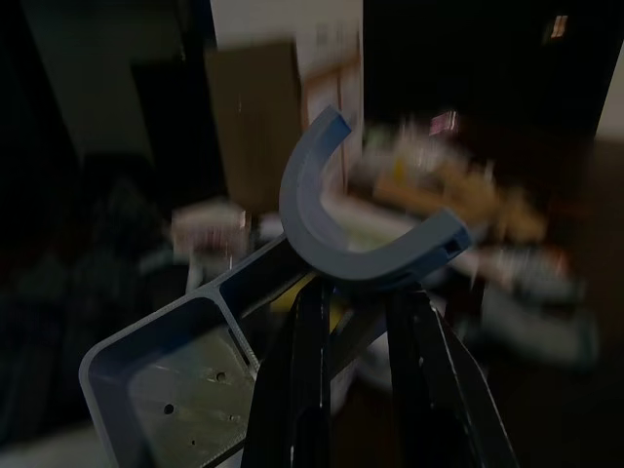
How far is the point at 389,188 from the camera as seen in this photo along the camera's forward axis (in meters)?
0.458

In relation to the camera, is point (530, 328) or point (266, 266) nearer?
point (266, 266)

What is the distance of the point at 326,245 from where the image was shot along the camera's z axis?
0.315 feet

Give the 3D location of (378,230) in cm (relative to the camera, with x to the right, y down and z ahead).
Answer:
(5.6, 0.1, 35.8)

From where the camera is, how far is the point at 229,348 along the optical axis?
123mm

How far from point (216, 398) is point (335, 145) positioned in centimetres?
8.4

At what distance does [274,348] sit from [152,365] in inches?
2.38

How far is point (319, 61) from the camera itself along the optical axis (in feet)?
1.504

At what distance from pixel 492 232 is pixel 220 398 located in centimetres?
36.1

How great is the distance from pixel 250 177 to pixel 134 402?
1.271 ft

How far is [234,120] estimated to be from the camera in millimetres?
462

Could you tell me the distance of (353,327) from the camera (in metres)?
0.107

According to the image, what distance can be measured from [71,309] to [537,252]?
1.345 ft

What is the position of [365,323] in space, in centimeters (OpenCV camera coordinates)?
(1.3, 2.5, 10.6)

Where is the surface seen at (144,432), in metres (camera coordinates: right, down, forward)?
(-0.050, 0.059, 0.113)

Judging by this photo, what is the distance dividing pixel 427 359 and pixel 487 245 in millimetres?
368

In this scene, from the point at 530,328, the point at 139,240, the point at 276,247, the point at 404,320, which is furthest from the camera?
the point at 139,240

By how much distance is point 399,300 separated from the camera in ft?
0.296

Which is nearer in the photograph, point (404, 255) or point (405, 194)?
point (404, 255)

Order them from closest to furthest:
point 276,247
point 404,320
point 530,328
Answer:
point 404,320 < point 276,247 < point 530,328

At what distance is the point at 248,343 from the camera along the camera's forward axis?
0.388 feet

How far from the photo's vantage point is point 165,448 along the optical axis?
0.111 metres

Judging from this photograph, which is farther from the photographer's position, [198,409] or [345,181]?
[345,181]
